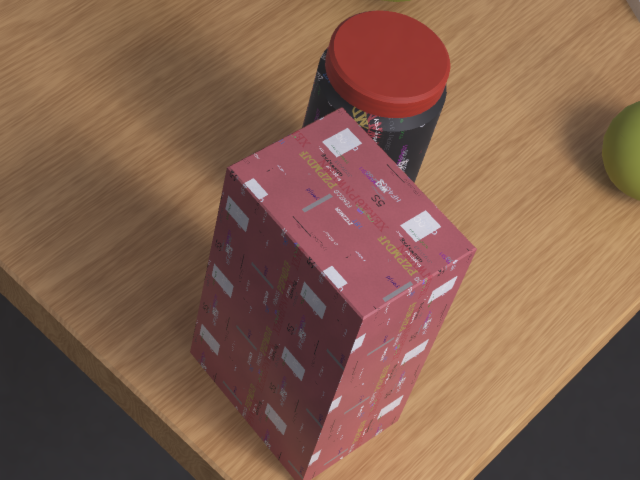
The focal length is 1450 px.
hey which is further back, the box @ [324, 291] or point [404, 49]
point [404, 49]

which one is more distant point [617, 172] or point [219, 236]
point [617, 172]

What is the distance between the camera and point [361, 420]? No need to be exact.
71 cm

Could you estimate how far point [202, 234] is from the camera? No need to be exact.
81 cm

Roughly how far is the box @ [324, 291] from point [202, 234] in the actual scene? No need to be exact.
21 cm

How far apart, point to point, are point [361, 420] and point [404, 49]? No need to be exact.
18 cm

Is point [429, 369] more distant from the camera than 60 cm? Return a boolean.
true

